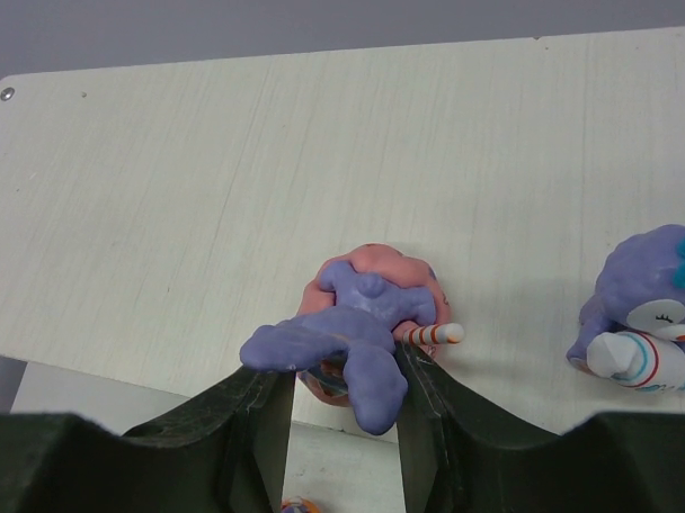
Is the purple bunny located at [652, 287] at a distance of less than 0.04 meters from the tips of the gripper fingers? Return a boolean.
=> False
